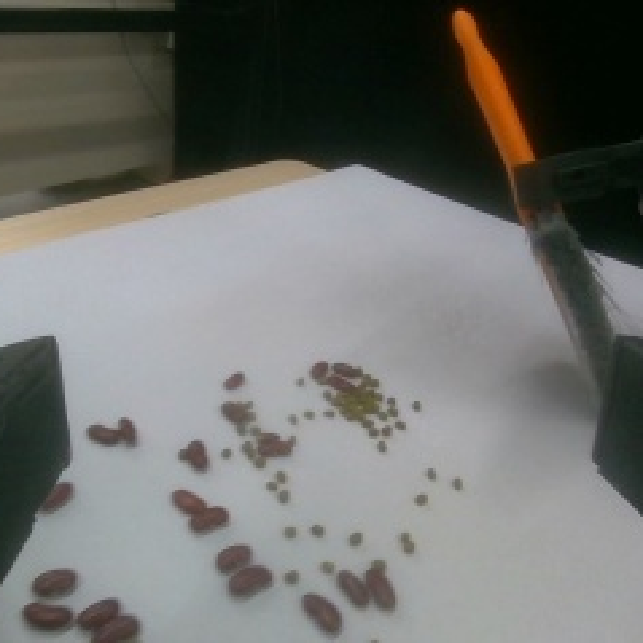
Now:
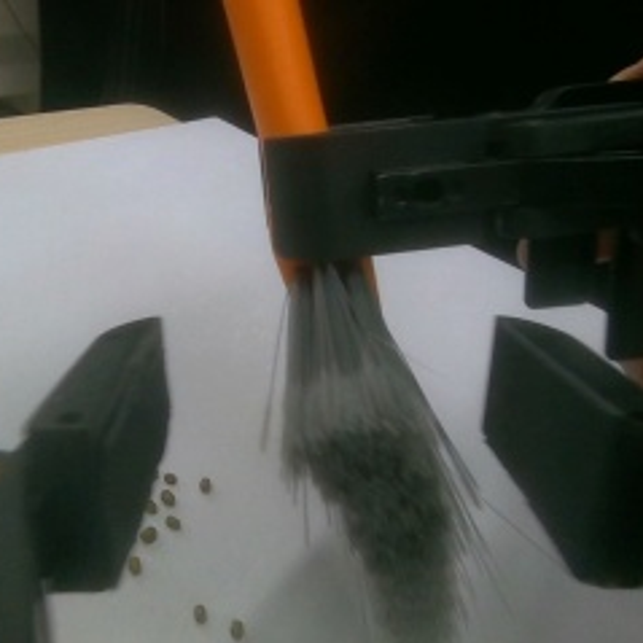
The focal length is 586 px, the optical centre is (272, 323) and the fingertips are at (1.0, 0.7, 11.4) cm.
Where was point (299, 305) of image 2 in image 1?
[534, 235]
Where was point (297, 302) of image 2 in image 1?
[532, 234]
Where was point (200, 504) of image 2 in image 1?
[415, 417]
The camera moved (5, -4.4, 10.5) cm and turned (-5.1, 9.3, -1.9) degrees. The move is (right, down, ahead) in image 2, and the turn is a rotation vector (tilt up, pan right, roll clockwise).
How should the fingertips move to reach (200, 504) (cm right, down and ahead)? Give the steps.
Match in image 1: (415, 417)
Lens distortion: small
Corrected for the turn = (415, 417) rotated by (5.1, -9.3, 1.9) degrees = (314, 365)
Parallax in y = 365 - 504 = -139 px
Pixels from centre = 365 - 323 = 42 px
Depth = (focal length · move down - pixels from centre · move ahead) / parallax = (586 · (-4.4) - 42 · 10.5) / (-139) = (-2578.4 - 441) / (-139) = -3019.4 / (-139) = 21.7 cm
Right of the camera = (x - centre x) · depth / focal length = (200 - 272) · 21.7 / 586 = -2.7 cm
Down from the camera = (y - centre y) · depth / focal length = (504 - 323) · 21.7 / 586 = 6.7 cm
Offset = (right, down, depth) - fingertips = (-2.7, 6.7, 21.7) - (1.0, 0.7, 11.4) = (-3.7, 6.0, 10.3) cm
Would closing now pinch that exact spot? no
